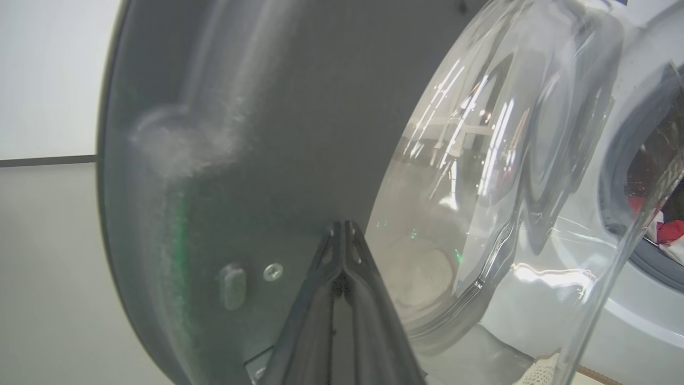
How much distance lies between point (619,309) and point (612,322), point to point?
A) 0.043 meters
B) 0.025 meters
C) 0.074 meters
Answer: B
the camera and point (625,297) less than 0.2 meters apart?
A) No
B) Yes
Answer: A
What is the depth value of point (607,369)?
A) 0.208 meters
B) 1.525 meters
C) 0.404 meters
D) 0.785 meters
Answer: C
Guess how far point (616,370) is from the lens.
A) 0.395 meters
B) 0.945 meters
C) 0.255 meters
D) 0.611 meters
Answer: A
Tell me the distance from the viewpoint to point (612,322).
A) 0.154 meters
B) 0.593 meters
C) 0.241 meters
D) 0.378 meters
Answer: D
